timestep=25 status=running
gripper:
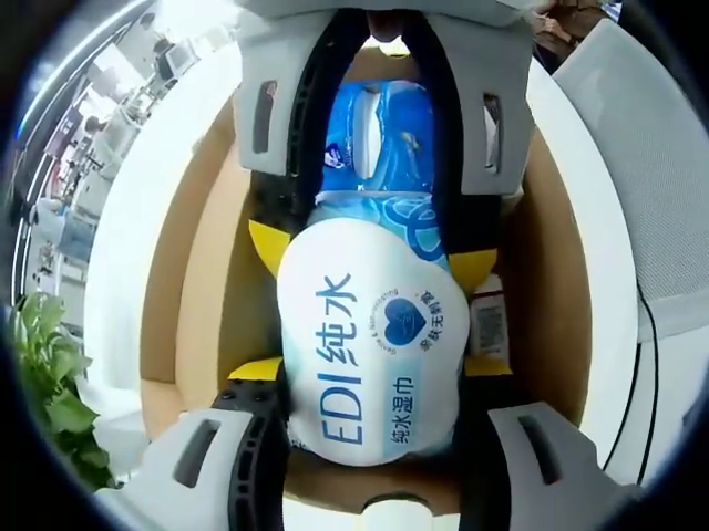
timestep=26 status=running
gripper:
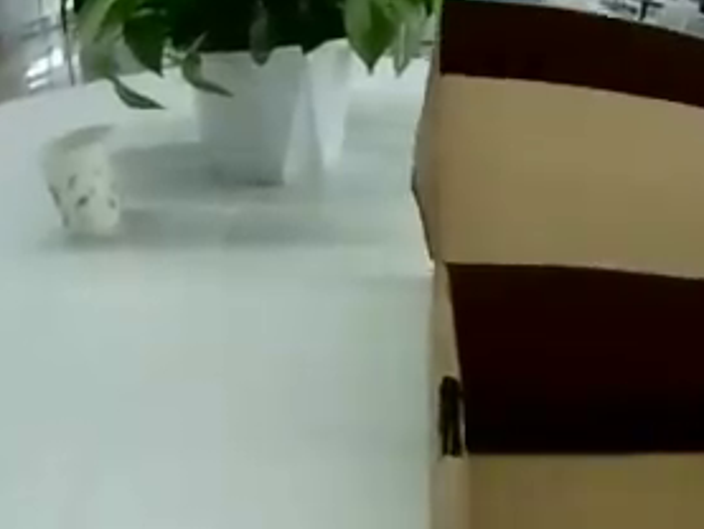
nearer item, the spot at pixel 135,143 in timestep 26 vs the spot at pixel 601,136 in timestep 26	The spot at pixel 601,136 in timestep 26.
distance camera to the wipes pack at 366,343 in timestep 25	3.2 inches.
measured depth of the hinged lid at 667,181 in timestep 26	8.8 inches.
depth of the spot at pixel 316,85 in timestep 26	17.4 inches.
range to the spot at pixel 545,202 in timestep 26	8.6 inches.
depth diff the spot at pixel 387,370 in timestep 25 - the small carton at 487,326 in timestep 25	-1.9 inches.
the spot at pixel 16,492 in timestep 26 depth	8.9 inches.
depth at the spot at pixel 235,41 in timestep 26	15.4 inches.
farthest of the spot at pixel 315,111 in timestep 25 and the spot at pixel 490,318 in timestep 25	The spot at pixel 490,318 in timestep 25.
